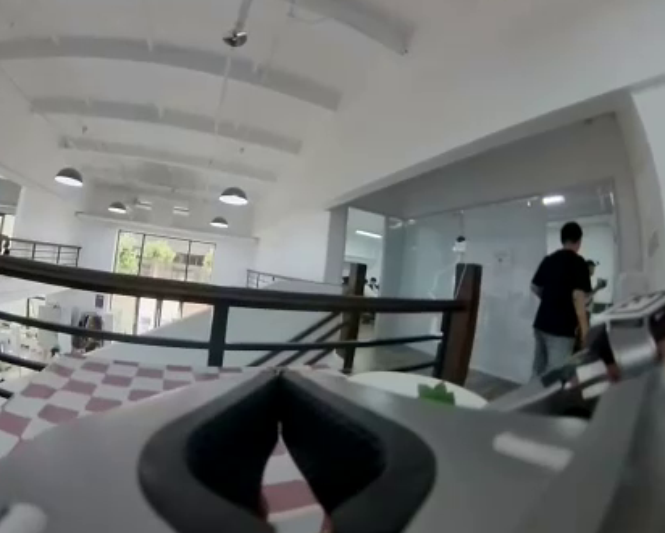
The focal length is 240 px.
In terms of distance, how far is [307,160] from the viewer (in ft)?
13.968

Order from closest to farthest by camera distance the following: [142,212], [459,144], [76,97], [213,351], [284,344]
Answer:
[213,351] → [284,344] → [459,144] → [76,97] → [142,212]

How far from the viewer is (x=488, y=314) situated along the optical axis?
351.0cm

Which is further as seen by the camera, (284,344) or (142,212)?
(142,212)

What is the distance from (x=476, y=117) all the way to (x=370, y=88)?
1.698 metres

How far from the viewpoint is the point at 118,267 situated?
4.201m

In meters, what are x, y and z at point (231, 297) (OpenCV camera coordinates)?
(-0.372, 0.123, 0.856)

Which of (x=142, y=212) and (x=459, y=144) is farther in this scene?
(x=142, y=212)

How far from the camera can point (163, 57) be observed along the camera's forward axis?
2002mm

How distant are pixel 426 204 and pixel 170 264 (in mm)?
5405

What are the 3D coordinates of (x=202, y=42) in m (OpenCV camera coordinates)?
(-1.452, -2.822, 2.038)

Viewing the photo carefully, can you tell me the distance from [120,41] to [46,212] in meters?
3.906

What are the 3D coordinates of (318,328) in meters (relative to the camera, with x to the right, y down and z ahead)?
(-0.141, 0.706, 2.751)

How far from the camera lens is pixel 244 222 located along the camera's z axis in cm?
556.1

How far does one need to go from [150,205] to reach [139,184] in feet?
1.902

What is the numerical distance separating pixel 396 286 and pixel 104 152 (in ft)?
21.357

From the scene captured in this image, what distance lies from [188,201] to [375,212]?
14.094ft

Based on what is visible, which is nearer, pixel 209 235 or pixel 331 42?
pixel 331 42

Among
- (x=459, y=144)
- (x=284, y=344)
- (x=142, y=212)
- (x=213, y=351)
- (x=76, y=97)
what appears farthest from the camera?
(x=142, y=212)

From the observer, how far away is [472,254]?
3.823 m

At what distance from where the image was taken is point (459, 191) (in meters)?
3.343

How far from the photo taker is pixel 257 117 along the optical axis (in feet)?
11.585

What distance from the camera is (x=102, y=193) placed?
13.051ft
